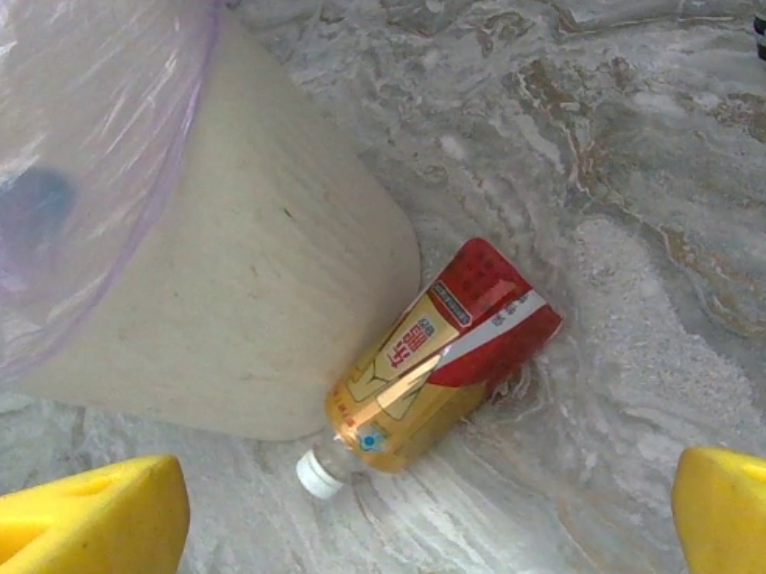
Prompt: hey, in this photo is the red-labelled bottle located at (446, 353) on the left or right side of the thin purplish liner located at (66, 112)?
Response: right

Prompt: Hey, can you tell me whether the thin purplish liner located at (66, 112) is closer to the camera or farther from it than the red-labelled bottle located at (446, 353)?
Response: closer

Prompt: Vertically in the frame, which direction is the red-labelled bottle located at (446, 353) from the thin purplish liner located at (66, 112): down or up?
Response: down

